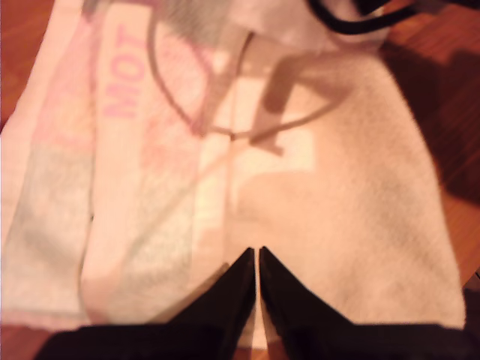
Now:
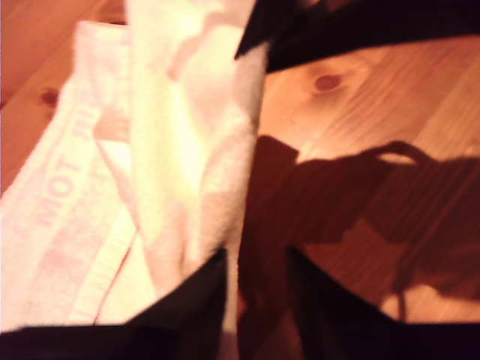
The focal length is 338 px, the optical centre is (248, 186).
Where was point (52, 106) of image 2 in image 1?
out of view
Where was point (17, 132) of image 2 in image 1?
out of view
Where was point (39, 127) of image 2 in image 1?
out of view
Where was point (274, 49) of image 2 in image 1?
moved
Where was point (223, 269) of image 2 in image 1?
on the gripper
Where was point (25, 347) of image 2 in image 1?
on the gripper
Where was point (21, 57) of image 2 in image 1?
out of view
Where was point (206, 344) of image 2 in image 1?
on the gripper
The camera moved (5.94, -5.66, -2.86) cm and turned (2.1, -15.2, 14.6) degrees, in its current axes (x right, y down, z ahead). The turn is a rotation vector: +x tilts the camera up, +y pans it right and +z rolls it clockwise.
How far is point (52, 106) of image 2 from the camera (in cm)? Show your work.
In image 1: out of view, so can't triangulate
Estimated depth ~ 23.8 cm
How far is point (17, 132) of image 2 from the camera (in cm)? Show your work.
In image 1: out of view, so can't triangulate
Estimated depth ~ 23.6 cm
